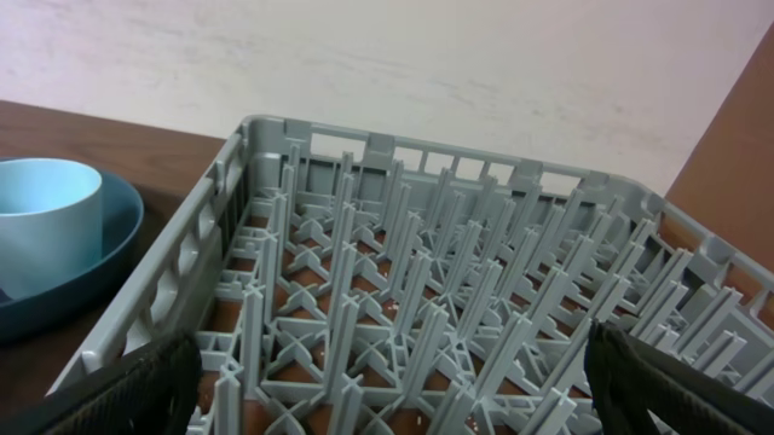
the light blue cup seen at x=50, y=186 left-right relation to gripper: Left
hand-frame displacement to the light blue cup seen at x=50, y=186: 246 mm to the left; 28 mm down; 195 mm forward
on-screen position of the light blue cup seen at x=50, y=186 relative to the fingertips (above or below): Above
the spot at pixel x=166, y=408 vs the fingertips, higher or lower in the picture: Lower
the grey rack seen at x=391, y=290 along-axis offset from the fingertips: 222 mm
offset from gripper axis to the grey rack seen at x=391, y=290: 6 mm to the right; 137 mm down
